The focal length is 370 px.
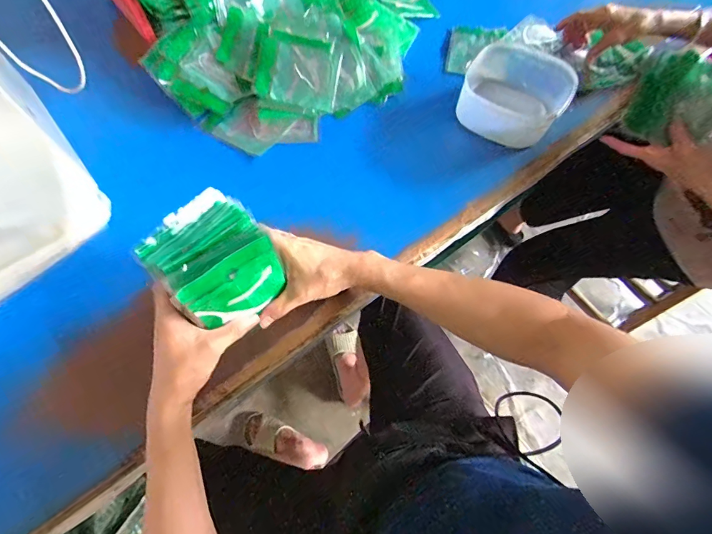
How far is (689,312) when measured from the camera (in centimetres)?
123.5

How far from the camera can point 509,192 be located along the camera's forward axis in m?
0.585

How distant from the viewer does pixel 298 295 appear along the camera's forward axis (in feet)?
1.422

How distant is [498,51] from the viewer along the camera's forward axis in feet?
2.061

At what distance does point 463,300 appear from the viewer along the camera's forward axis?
41.2 cm

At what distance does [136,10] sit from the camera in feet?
1.830

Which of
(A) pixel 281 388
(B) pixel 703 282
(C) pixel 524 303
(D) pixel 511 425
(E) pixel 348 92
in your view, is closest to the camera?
(C) pixel 524 303

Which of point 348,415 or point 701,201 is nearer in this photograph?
point 701,201

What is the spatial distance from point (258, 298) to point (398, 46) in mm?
529

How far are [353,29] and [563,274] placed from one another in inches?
30.53

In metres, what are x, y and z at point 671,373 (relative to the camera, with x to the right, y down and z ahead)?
(0.289, 0.098, 0.354)

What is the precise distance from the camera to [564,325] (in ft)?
1.258

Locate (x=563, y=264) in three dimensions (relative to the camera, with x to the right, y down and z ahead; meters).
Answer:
(0.525, -0.008, 0.958)

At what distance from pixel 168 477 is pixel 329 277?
0.819ft

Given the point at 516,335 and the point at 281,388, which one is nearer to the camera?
the point at 516,335

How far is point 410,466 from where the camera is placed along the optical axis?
1.655 feet

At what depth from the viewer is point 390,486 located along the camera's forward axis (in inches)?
19.50

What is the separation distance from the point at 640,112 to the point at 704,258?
274 mm

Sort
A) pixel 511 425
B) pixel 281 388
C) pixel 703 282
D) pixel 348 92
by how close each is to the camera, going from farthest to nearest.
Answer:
pixel 281 388, pixel 703 282, pixel 348 92, pixel 511 425

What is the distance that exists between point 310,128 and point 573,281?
2.536 feet

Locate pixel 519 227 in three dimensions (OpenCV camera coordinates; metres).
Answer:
(0.570, -0.142, 1.303)

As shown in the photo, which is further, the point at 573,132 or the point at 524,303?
the point at 573,132

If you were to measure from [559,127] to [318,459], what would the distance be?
934 millimetres
